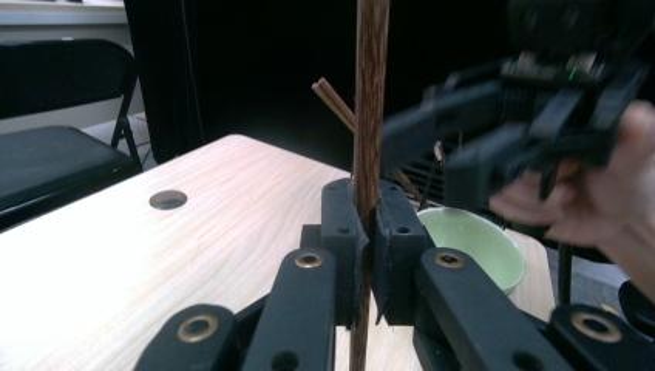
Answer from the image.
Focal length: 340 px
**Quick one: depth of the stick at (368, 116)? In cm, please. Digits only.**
6.8

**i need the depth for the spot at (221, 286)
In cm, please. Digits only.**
35.9

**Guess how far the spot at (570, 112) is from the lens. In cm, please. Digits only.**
14.4

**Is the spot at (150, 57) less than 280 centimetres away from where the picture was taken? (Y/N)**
Y

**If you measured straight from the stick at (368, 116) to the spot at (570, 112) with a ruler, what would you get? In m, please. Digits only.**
0.124

